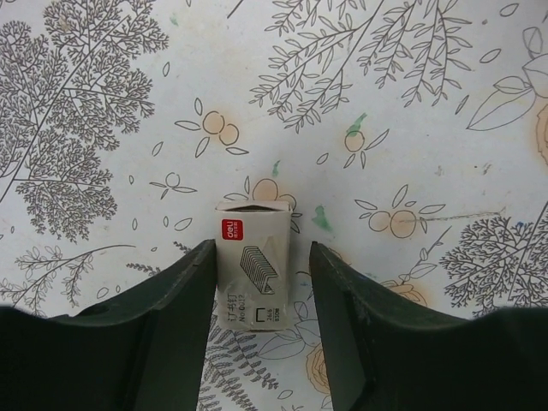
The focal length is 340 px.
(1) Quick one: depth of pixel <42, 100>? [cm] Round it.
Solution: About 14 centimetres
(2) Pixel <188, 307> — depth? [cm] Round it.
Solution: About 10 centimetres
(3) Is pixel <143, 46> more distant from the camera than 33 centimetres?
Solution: Nope
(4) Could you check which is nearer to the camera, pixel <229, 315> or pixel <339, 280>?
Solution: Pixel <339, 280>
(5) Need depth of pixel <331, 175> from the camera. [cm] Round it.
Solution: About 14 centimetres
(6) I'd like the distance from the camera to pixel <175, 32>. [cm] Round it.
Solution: About 13 centimetres
